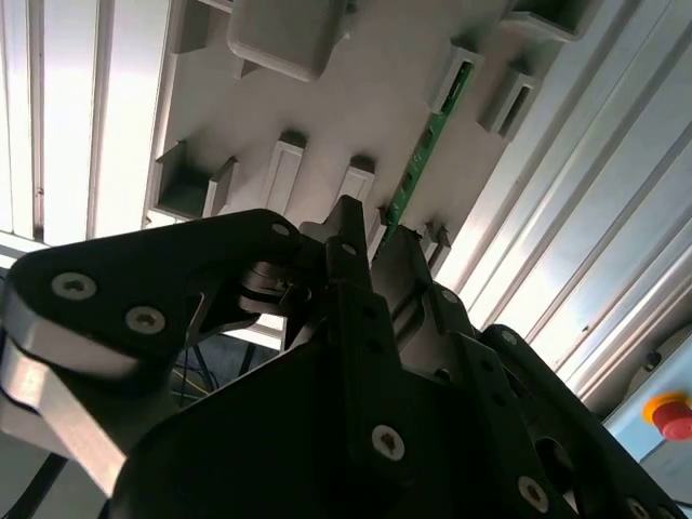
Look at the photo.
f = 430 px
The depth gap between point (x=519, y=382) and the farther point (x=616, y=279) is 0.22 m.
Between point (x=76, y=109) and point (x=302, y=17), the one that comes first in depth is point (x=302, y=17).
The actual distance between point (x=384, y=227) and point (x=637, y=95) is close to 0.17 m.
